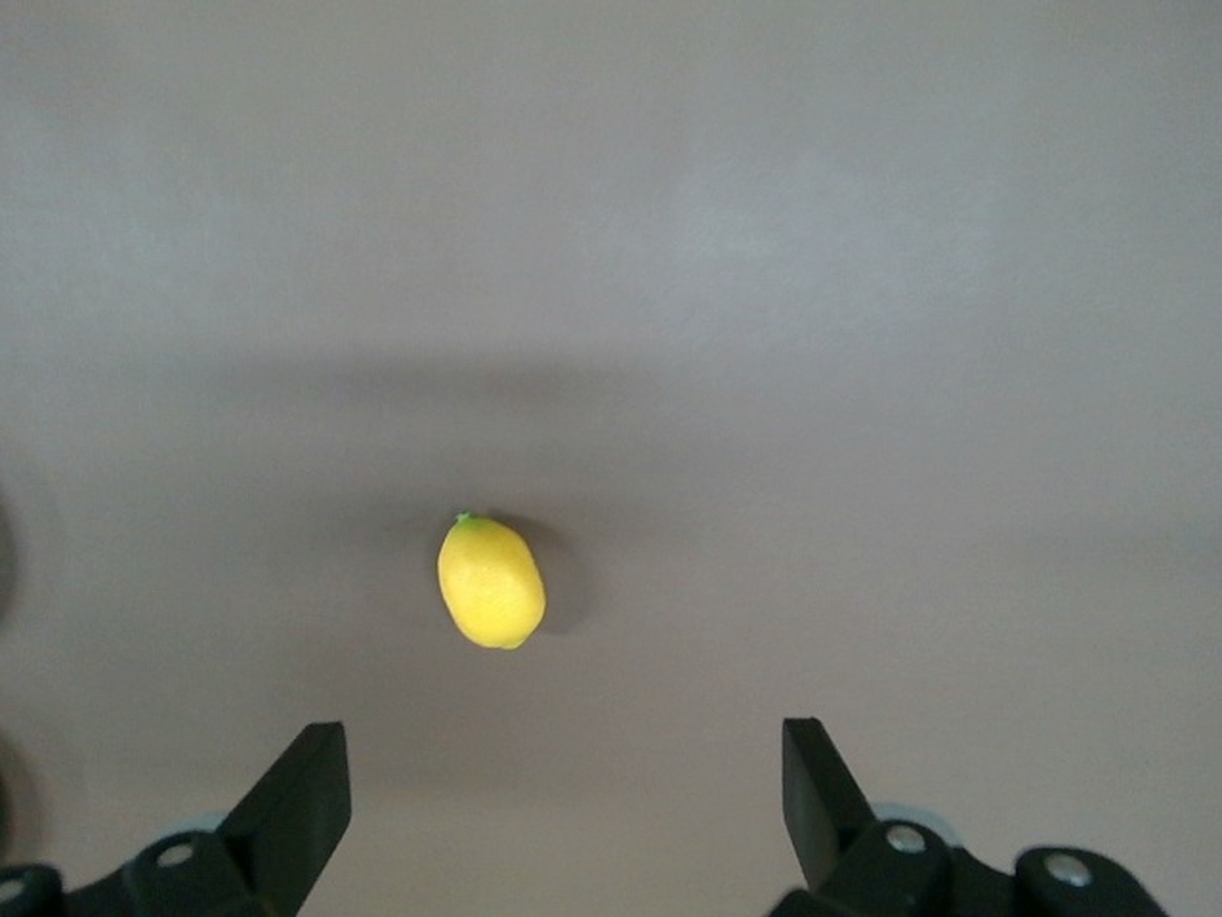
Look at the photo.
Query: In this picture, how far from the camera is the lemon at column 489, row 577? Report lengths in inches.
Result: approximately 17.8 in
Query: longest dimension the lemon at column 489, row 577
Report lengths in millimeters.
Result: approximately 89 mm
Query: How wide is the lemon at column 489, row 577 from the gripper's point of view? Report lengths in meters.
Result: approximately 0.059 m
